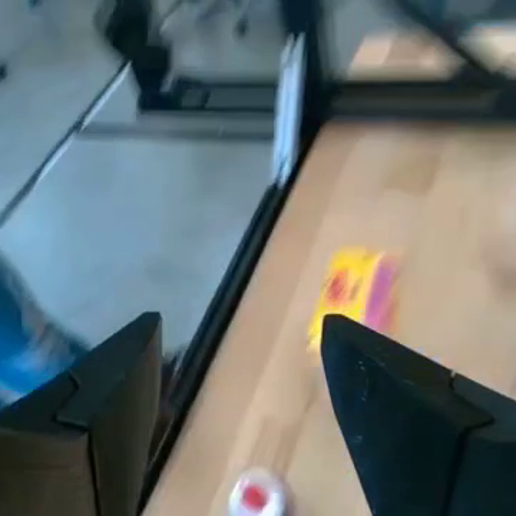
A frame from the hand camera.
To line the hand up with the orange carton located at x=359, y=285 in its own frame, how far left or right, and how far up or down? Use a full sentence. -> In gripper coordinates, pointing the fingers straight at the orange carton located at x=359, y=285 calls for a shift of 8.4 cm right and 6.1 cm down.
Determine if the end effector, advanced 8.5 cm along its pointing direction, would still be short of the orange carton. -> yes
